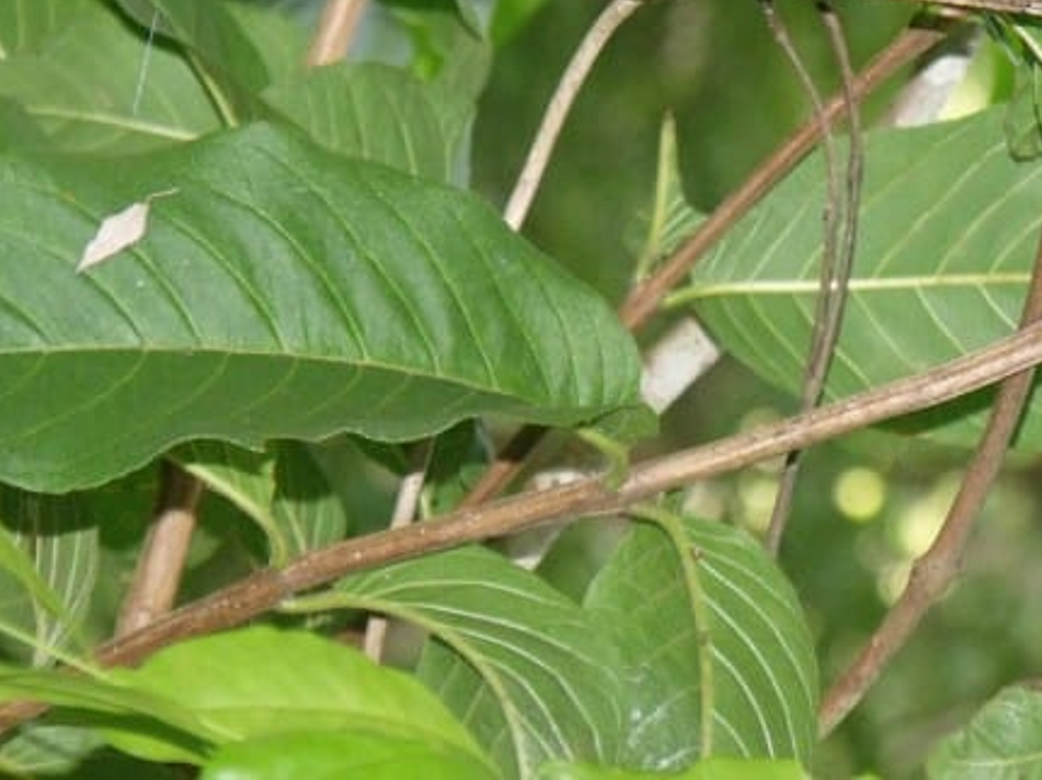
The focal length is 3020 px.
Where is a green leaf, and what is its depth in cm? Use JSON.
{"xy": [212, 308], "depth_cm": 39.7}
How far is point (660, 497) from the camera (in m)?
0.431
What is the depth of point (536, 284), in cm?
41.8
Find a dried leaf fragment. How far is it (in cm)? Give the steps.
Pixel: (117, 233)
Edge pixels: (78, 270), (170, 190)
Size in the image = √((170 - 78)² + (270 - 190)²) = 122 px
Real size ≈ 1.6 cm
Depth = focal length × real size / size in the image = 3020 × 1.6 / 122 = 39.6 cm
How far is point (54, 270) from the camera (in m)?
0.394
